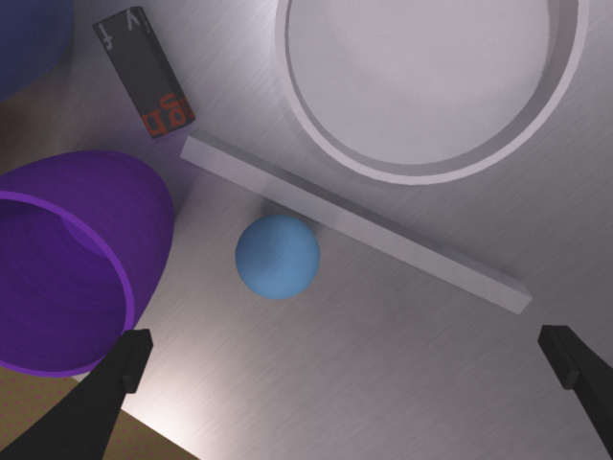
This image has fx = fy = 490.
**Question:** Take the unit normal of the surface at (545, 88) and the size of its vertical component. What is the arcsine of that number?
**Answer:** 0°

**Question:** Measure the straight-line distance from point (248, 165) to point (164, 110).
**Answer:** 4 cm

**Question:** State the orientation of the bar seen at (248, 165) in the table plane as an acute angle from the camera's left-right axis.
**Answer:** 26°

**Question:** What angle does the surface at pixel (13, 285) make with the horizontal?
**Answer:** 86°

